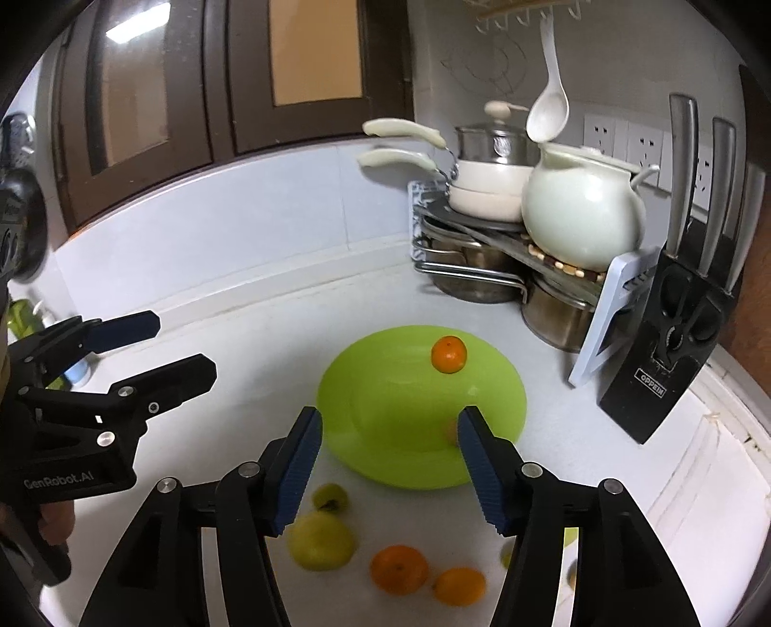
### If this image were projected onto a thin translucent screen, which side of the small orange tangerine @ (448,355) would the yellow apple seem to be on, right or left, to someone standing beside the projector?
left

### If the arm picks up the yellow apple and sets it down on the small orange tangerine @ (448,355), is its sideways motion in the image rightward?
yes

